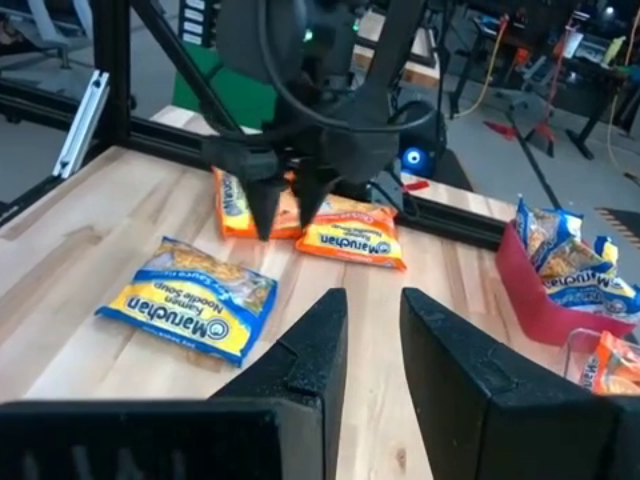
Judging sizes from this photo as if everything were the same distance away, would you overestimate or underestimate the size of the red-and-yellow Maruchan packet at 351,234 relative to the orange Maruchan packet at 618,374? Underestimate.
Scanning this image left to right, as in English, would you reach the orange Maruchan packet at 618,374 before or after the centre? After.
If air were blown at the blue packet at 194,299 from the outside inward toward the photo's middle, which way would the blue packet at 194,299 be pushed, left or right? Right.
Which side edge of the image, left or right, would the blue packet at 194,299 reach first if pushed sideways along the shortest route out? Left.
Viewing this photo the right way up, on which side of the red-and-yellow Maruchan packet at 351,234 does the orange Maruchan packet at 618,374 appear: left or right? Right.
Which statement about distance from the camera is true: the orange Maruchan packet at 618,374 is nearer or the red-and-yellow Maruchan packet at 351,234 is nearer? The orange Maruchan packet is nearer.
